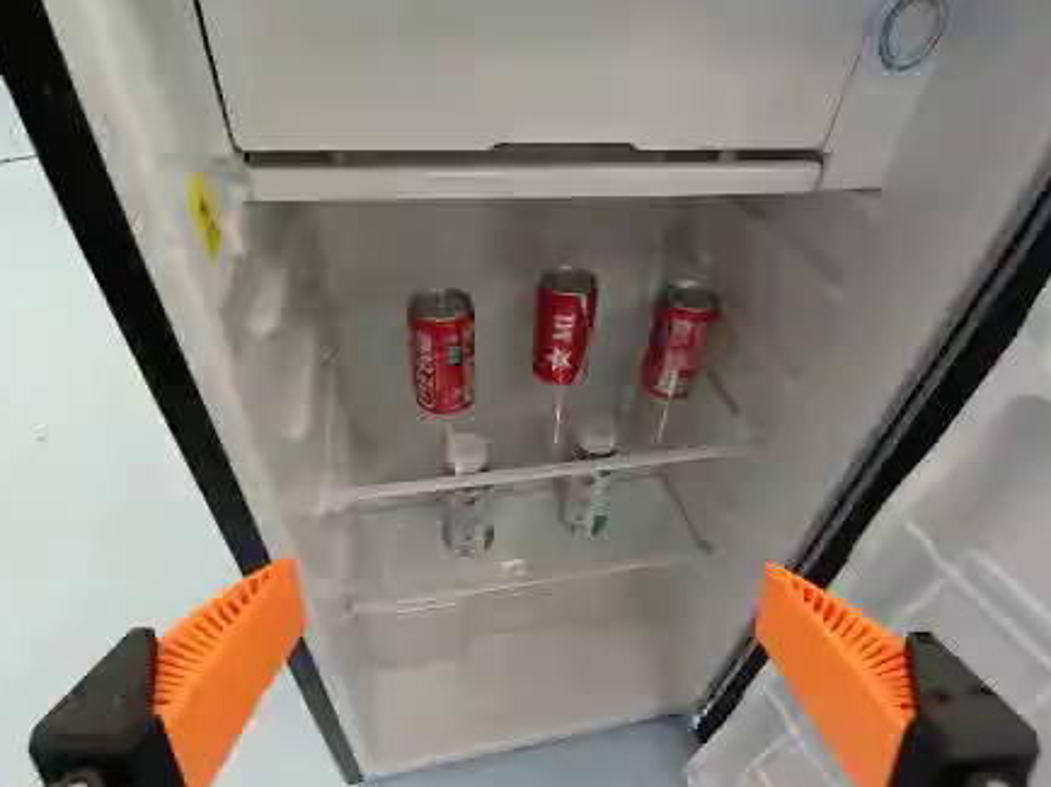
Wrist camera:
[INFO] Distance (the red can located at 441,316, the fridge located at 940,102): 355 mm
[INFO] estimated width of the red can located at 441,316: 51 mm
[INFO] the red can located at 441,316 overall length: 111 mm
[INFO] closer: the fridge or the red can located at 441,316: the fridge
